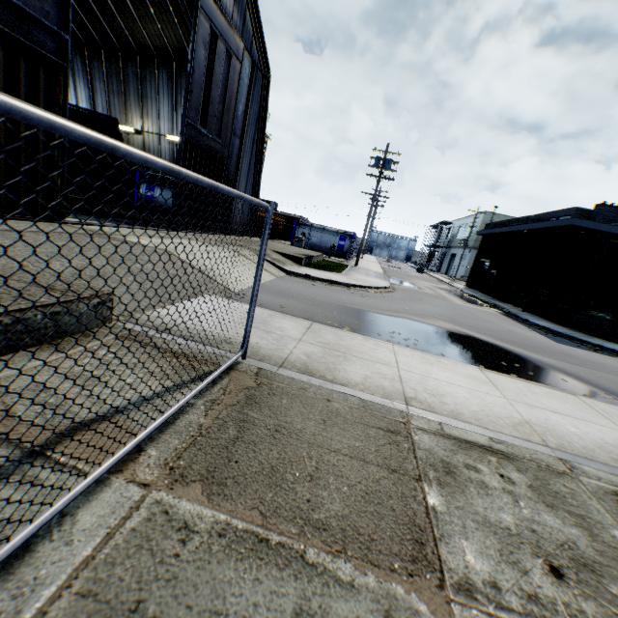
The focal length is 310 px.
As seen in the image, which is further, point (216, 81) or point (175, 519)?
point (216, 81)

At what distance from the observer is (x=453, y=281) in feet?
130

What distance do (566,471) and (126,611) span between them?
14.4 feet

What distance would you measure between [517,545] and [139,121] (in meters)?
31.1

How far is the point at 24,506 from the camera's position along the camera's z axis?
1.89 metres

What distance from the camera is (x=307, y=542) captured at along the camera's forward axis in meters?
2.07

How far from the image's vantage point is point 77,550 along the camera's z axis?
5.65 ft

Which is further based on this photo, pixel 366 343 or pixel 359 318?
pixel 359 318

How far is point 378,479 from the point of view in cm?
278

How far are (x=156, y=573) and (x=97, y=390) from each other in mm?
1986

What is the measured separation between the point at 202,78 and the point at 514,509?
18.6m

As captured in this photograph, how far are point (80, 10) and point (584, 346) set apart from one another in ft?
116

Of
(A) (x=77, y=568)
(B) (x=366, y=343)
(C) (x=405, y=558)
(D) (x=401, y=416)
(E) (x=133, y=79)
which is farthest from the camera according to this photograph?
(E) (x=133, y=79)

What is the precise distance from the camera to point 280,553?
196 cm

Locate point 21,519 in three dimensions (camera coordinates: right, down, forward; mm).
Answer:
(-1454, 1068, 1563)

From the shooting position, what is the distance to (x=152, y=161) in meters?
1.74

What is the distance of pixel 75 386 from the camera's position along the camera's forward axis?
10.1ft

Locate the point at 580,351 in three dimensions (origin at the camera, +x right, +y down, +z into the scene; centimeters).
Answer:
(1111, 172, 1263)

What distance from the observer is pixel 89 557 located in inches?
67.1

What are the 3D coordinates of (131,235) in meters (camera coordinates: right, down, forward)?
(-6.12, -2.55, 10.67)

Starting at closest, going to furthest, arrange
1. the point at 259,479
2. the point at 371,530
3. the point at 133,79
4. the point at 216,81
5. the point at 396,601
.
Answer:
the point at 396,601, the point at 371,530, the point at 259,479, the point at 216,81, the point at 133,79

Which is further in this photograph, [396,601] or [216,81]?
[216,81]

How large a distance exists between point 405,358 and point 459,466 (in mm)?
3012
